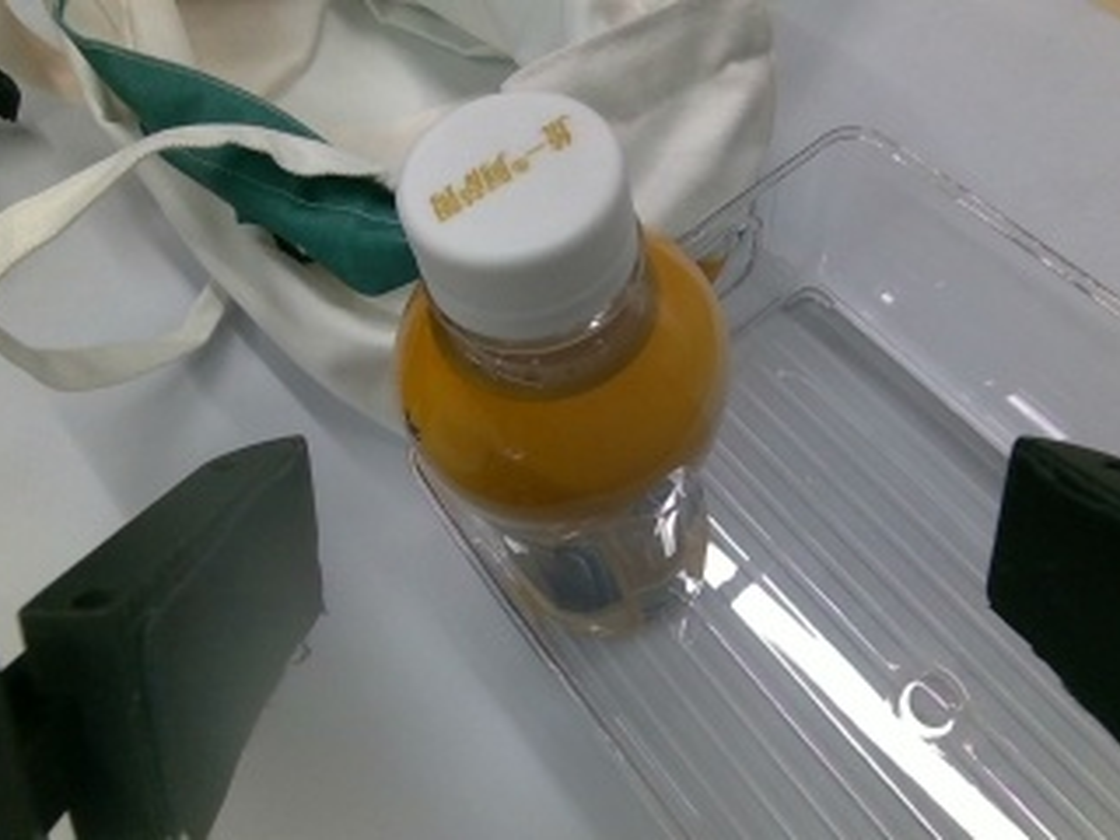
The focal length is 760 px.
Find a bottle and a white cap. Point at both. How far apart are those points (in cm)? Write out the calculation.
Bottle: pixel (561, 348), depth ≈ 10.5 cm
White cap: pixel (516, 190), depth ≈ 9.2 cm
Gap across the image ≈ 1.9 cm
Depth gap = 10.5 − 9.2 = 1.3 cm
Distance = √(gap across the image² + depth gap²) = √(1.9² + 1.3²) = 2.3 cm
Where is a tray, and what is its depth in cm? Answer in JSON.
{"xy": [834, 705], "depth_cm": 21.8}
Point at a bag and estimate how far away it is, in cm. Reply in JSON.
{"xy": [204, 92], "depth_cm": 22.4}
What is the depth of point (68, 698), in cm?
6.0
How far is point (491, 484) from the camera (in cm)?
12.2
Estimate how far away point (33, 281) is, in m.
0.32
